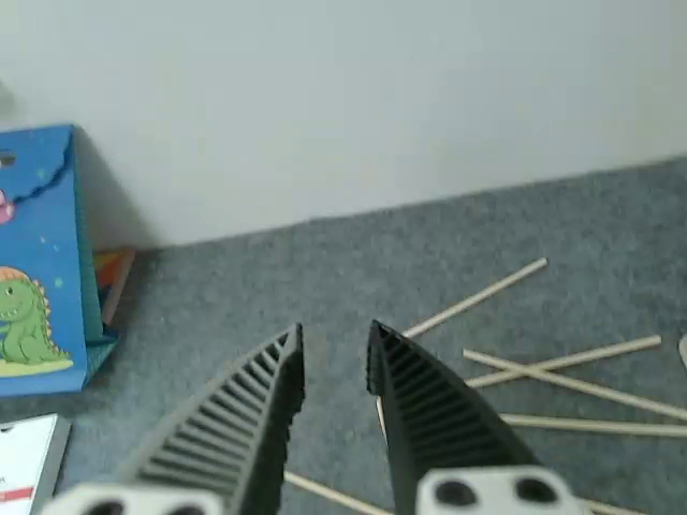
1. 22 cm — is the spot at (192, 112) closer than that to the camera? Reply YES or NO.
NO
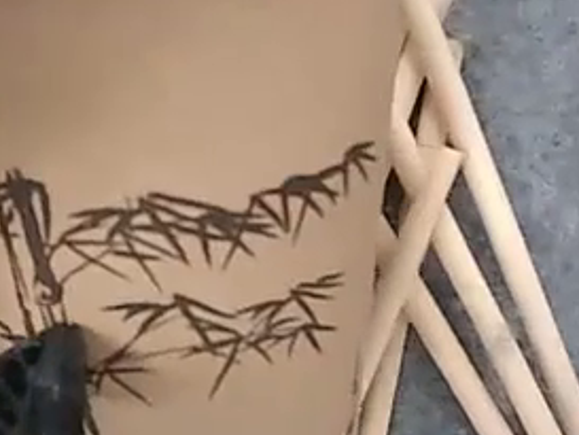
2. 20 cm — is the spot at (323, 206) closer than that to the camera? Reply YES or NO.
YES
